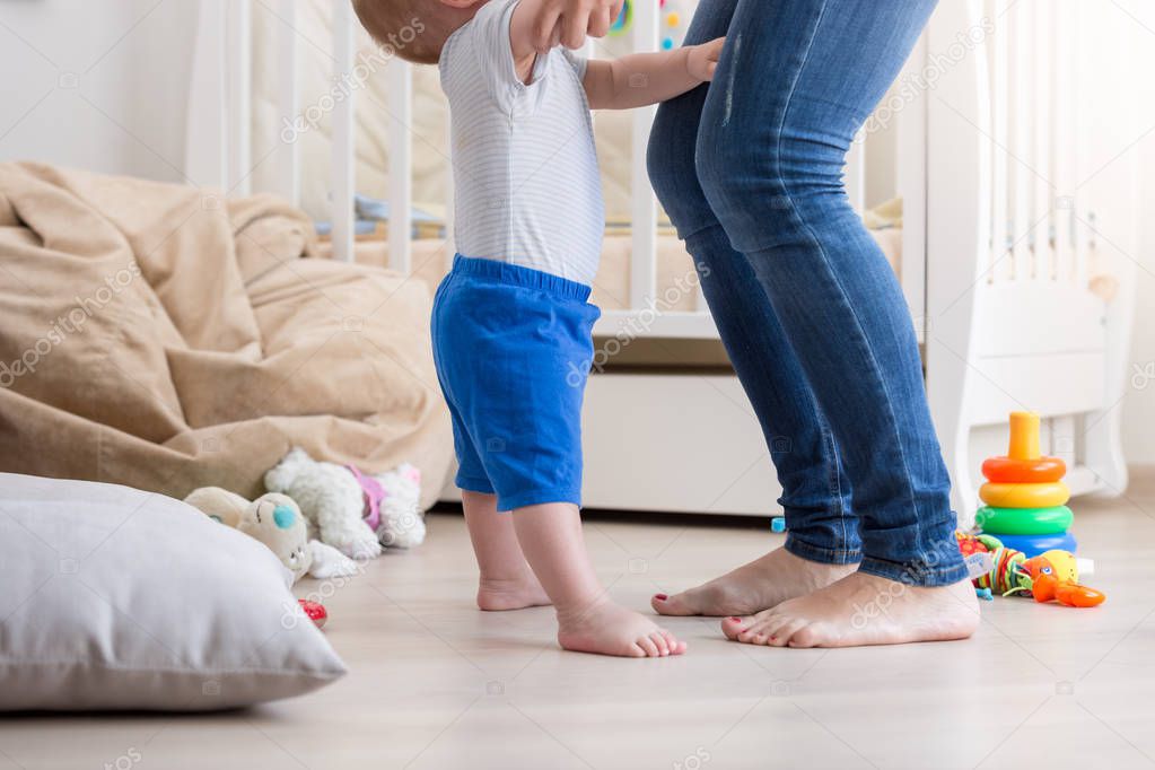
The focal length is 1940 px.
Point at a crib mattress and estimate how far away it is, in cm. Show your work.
Position in the image: (609, 269)
Edges: (322, 251), (900, 264)
Apparent size = sqrt((900 - 322)**2 + (264 - 251)**2) = 578 px
Real size ~ 79.6 cm
Depth = focal length * real size / apparent size = 1940 * 79.6 / 578 = 267.2 cm
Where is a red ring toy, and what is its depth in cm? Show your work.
Position in the image: (1023, 470)
Edges: (983, 470), (1066, 470)
Apparent size = 1066 - 983 = 83 px
Real size ~ 9.6 cm
Depth = focal length * real size / apparent size = 1940 * 9.6 / 83 = 224.4 cm
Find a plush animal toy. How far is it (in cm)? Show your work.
Position in the image: (273, 530)
Edges: (193, 490), (352, 574)
Apparent size = sqrt((352 - 193)**2 + (574 - 490)**2) = 180 px
Real size ~ 20.2 cm
Depth = focal length * real size / apparent size = 1940 * 20.2 / 180 = 217.7 cm
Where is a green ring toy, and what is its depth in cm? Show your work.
Position in the image: (1024, 519)
Edges: (974, 521), (1073, 519)
Apparent size = sqrt((1073 - 974)**2 + (521 - 519)**2) = 99 px
Real size ~ 11.3 cm
Depth = focal length * real size / apparent size = 1940 * 11.3 / 99 = 221.4 cm
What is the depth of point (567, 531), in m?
1.814
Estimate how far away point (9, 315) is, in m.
2.278
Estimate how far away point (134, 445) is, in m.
2.293
